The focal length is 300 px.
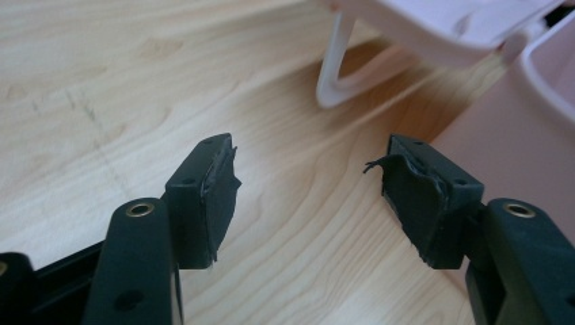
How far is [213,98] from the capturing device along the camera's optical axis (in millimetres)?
237

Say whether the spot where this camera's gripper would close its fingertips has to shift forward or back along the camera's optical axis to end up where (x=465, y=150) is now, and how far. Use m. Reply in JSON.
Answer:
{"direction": "forward", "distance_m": 0.049}

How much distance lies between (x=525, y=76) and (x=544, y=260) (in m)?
0.098

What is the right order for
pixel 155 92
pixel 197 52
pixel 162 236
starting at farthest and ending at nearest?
1. pixel 197 52
2. pixel 155 92
3. pixel 162 236

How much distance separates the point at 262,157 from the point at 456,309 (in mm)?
167

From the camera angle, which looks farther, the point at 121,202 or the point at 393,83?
the point at 393,83

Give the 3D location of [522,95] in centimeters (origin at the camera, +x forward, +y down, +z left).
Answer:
(12.3, -2.8, -9.9)

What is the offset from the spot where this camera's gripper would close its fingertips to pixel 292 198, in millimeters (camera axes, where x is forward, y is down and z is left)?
(99, 30, 1)

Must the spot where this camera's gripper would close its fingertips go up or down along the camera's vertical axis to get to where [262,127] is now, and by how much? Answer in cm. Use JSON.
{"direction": "up", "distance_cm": 2.3}

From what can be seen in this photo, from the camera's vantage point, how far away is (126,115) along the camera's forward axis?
21.0 cm

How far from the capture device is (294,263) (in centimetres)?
18.4

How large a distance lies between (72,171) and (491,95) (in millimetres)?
237

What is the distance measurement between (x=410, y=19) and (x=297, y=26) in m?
0.200

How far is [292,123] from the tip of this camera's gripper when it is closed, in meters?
0.138

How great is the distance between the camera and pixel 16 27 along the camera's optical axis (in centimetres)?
22.8

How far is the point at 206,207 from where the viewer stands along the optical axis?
0.078 m

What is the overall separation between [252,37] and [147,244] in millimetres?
268

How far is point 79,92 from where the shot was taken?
0.692ft

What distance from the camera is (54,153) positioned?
0.184 meters

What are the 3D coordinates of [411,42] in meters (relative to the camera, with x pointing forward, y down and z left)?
(0.145, -0.060, -0.061)

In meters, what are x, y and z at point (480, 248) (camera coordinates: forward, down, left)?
(0.072, 0.021, -0.048)

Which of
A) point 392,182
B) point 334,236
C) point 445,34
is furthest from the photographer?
point 334,236

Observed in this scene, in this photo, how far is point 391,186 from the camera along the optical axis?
4.12 inches

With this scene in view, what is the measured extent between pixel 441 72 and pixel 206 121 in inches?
10.75

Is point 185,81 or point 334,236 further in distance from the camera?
point 185,81

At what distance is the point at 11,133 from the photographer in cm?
18.4

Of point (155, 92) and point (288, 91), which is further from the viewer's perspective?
point (288, 91)
